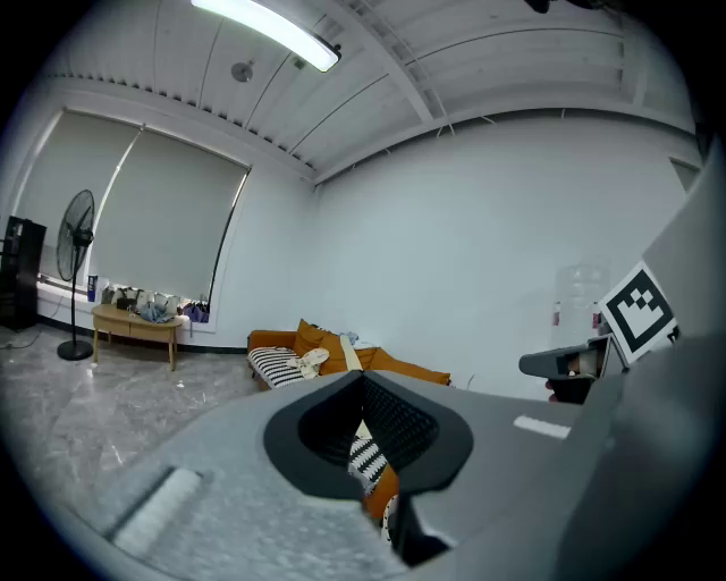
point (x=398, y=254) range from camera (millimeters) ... 1392
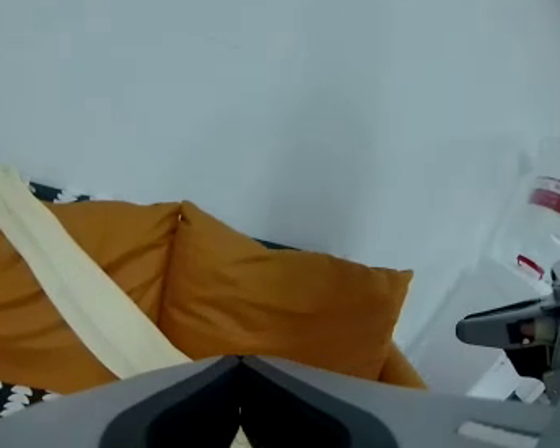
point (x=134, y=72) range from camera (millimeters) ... 373
